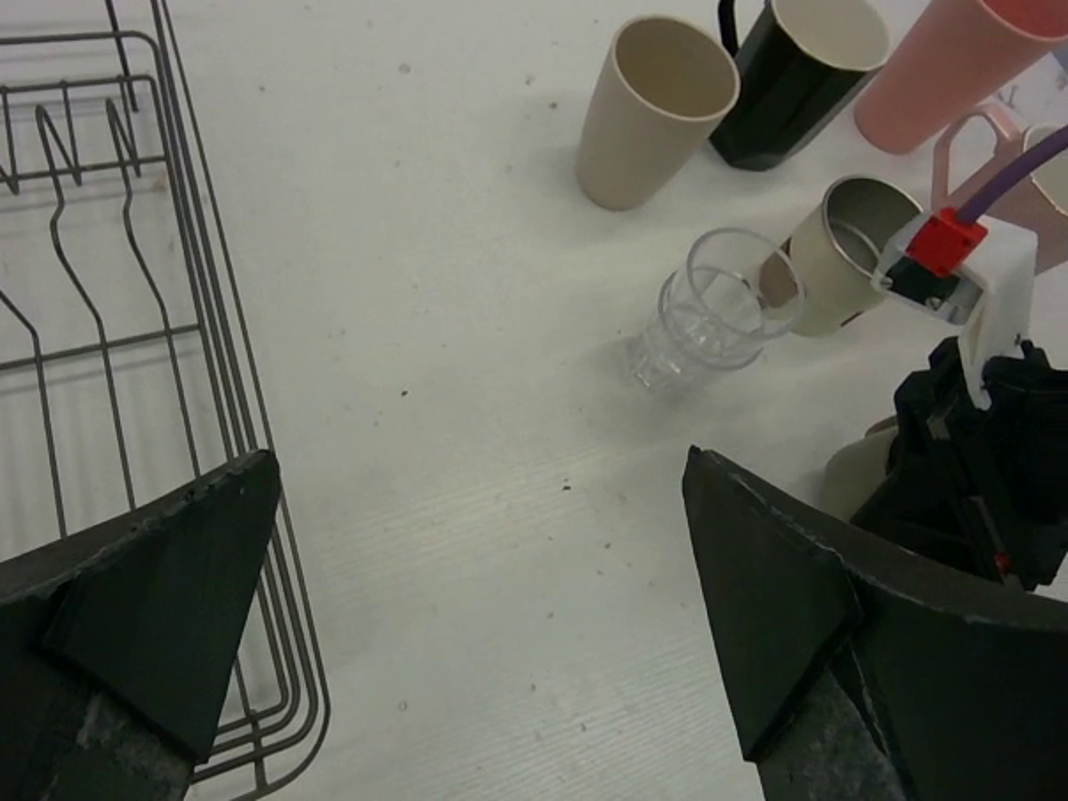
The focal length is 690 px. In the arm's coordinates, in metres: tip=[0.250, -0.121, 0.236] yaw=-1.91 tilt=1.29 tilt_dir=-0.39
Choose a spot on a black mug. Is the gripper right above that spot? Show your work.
Black mug: at (814, 48)
Where the gripper would land: (405, 617)
Offset right in the picture ≈ 0.237 m
Offset up in the picture ≈ 0.351 m
Picture right, in the arm's axes = (cos(yaw), sin(yaw)) = (cos(-1.91), sin(-1.91)) = (-0.333, -0.943)
Picture up, in the arm's axes = (-sin(yaw), cos(yaw)) = (0.943, -0.333)
Move = offset right · picture right + offset up · picture up = 0.237 · (-0.333, -0.943) + 0.351 · (0.943, -0.333) = (0.252, -0.340) m
New position = tip + move = (0.250, -0.121) + (0.252, -0.340) = (0.502, -0.461) m
Distance to move = √(0.252² + (-0.340)²) = 0.423 m
Lined up (within 0.02 m)? 0.423 ≥ 0.02, so no
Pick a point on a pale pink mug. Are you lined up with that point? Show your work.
Pale pink mug: at (1035, 204)
Where the gripper would land: (405, 617)
Offset right in the picture ≈ 0.355 m
Offset up in the picture ≈ 0.232 m
Picture right, in the arm's axes = (cos(yaw), sin(yaw)) = (cos(-1.91), sin(-1.91)) = (-0.333, -0.943)
Picture up, in the arm's axes = (-sin(yaw), cos(yaw)) = (0.943, -0.333)
Move = offset right · picture right + offset up · picture up = 0.355 · (-0.333, -0.943) + 0.232 · (0.943, -0.333) = (0.101, -0.412) m
New position = tip + move = (0.250, -0.121) + (0.101, -0.412) = (0.351, -0.533) m
Distance to move = √(0.101² + (-0.412)²) = 0.424 m
Lined up (within 0.02 m)? 0.424 ≥ 0.02, so no
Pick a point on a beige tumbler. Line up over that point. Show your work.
Beige tumbler: at (665, 92)
Where the gripper would land: (405, 617)
Offset right in the picture ≈ 0.137 m
Offset up in the picture ≈ 0.308 m
Picture right, in the arm's axes = (cos(yaw), sin(yaw)) = (cos(-1.91), sin(-1.91)) = (-0.333, -0.943)
Picture up, in the arm's axes = (-sin(yaw), cos(yaw)) = (0.943, -0.333)
Move = offset right · picture right + offset up · picture up = 0.137 · (-0.333, -0.943) + 0.308 · (0.943, -0.333) = (0.245, -0.232) m
New position = tip + move = (0.250, -0.121) + (0.245, -0.232) = (0.495, -0.353) m
Distance to move = √(0.245² + (-0.232)²) = 0.337 m
Lined up to begin with (within 0.02 m)? 0.337 ≥ 0.02, so no
